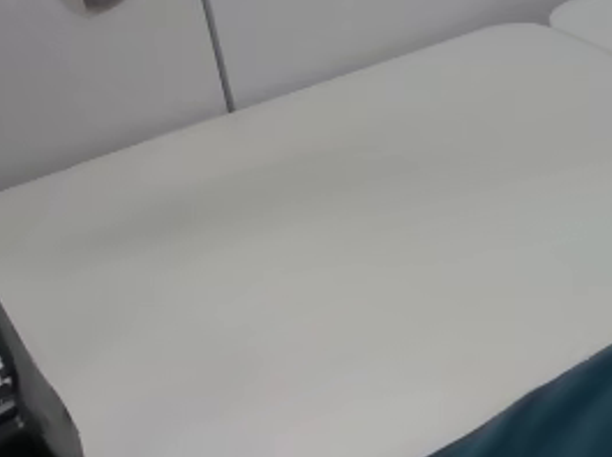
depth from camera for the surface at (319, 342)
Use a full sentence.
Answer:
The z-distance from the camera to the surface at (319, 342) is 0.541 metres.
How far is the surface at (137, 414) from me, looking through this camera? Use a full sentence.
Answer:
The camera is separated from the surface at (137, 414) by 0.521 metres.
What distance separates the surface at (414, 411) from the camera? Use a full sentence.
Answer:
The surface at (414, 411) appears at a camera distance of 0.489 metres.
What's the extra depth of the surface at (40, 17) beyond the surface at (525, 220)? Use a full sentence.
Answer:
Depth-wise, the surface at (40, 17) exceeds the surface at (525, 220) by 0.128 metres.
Which of these is closer to the viewer: the surface at (130, 206) or the surface at (372, 455)? Use a full sentence.
Answer:
In the comparison between the surface at (130, 206) and the surface at (372, 455), the closer to the camera is the surface at (372, 455).
what's the real distance the surface at (372, 455) to the surface at (525, 220)
Use a full sentence.
Answer:
The surface at (372, 455) and the surface at (525, 220) are 0.163 metres apart.
Any idea how far the surface at (319, 342) is from the surface at (414, 411)? Use a full sentence.
Answer:
A straight line from the surface at (319, 342) to the surface at (414, 411) would be 0.064 metres long.
